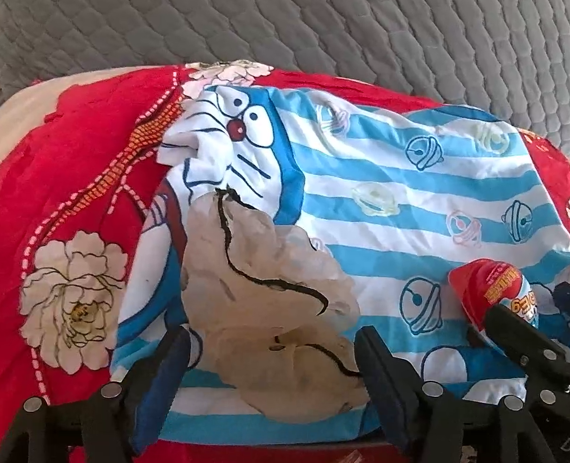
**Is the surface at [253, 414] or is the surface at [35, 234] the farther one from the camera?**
surface at [35, 234]

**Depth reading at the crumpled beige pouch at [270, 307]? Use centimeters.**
10.3

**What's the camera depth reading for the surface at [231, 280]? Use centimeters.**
10.4

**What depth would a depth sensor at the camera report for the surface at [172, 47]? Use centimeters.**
36.2

